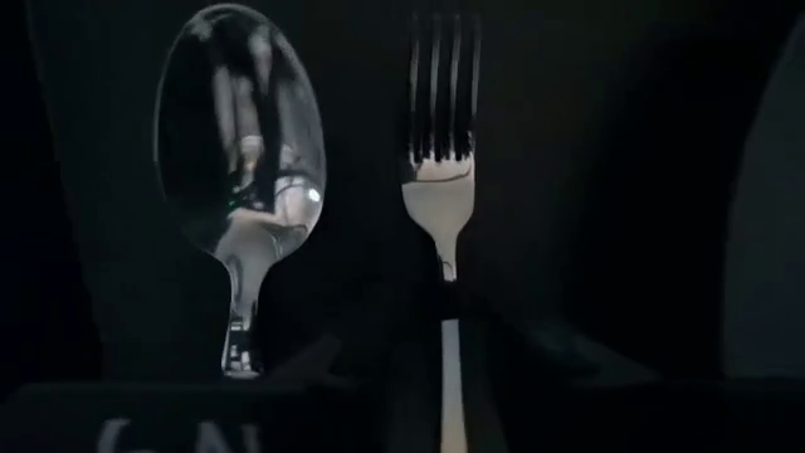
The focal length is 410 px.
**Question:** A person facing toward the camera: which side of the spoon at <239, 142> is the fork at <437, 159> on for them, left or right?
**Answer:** Left.

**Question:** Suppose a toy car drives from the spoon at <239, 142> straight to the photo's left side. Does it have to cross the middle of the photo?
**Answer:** No.

